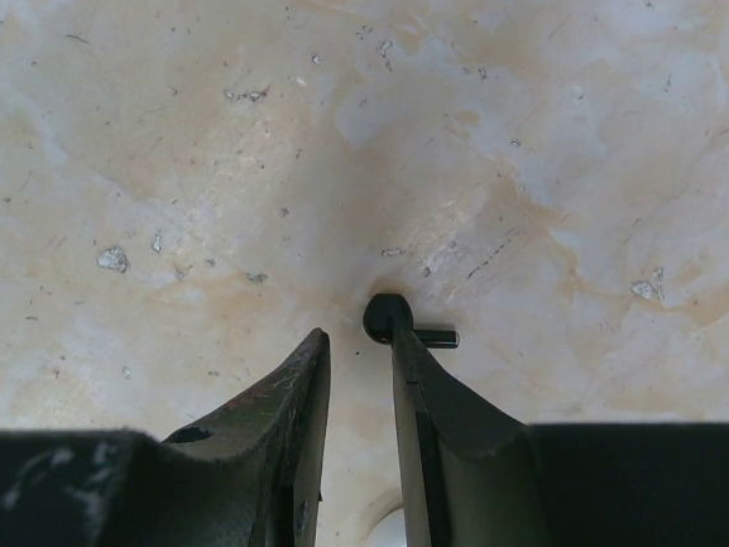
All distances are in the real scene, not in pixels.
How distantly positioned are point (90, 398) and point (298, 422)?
115mm

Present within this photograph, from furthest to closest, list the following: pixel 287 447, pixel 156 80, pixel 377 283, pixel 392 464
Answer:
pixel 392 464
pixel 377 283
pixel 156 80
pixel 287 447

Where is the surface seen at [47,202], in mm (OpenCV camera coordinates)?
(-93, -21, 145)

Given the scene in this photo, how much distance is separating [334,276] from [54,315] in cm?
8.9

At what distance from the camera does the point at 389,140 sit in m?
0.143

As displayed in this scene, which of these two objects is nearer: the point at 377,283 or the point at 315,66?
the point at 315,66

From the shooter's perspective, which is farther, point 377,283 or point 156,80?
point 377,283

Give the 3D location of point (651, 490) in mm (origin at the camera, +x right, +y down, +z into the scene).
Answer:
(19, 14, 31)

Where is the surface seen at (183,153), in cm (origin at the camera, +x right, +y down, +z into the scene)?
(-5.2, -3.4, 14.2)

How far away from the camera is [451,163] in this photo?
0.146 meters

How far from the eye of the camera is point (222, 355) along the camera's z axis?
0.539ft

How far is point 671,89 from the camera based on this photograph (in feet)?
0.464

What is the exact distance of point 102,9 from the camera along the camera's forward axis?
0.129 metres

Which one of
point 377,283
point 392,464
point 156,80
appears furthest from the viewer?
point 392,464

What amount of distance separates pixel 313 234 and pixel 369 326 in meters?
0.035

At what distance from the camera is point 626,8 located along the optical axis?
0.134 m

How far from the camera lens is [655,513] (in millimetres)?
30

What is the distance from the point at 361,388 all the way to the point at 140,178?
0.096 meters

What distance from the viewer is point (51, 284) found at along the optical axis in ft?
0.505

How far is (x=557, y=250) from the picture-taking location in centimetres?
15.7

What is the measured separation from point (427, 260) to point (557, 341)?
0.055 m

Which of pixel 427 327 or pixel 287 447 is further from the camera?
pixel 427 327

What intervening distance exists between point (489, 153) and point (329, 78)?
0.051 meters
